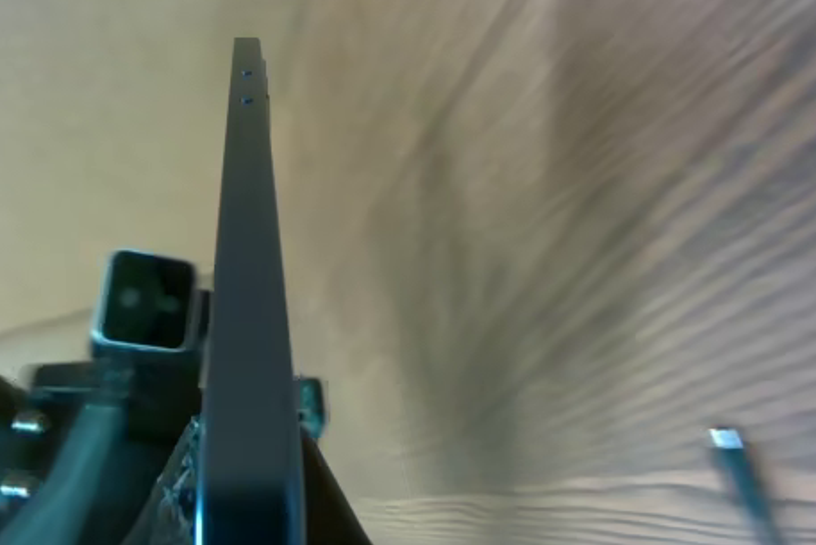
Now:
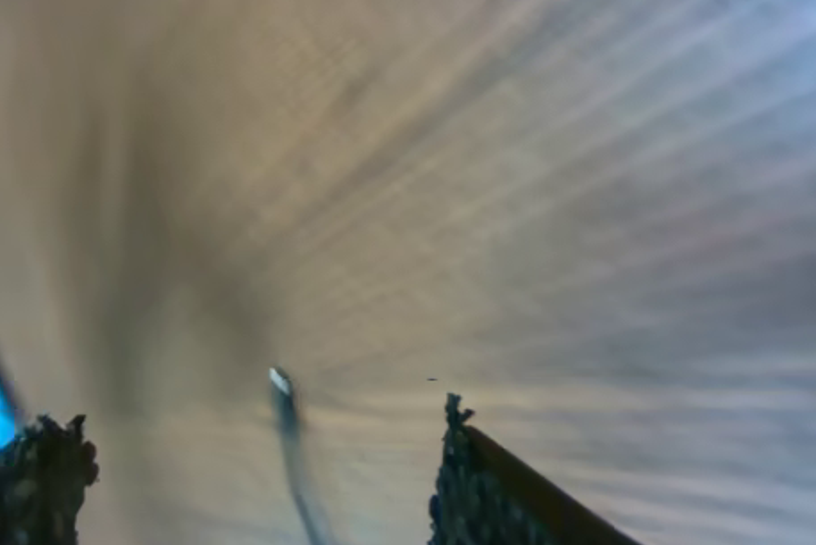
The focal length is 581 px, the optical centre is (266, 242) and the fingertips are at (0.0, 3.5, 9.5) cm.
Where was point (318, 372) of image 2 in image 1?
[791, 421]
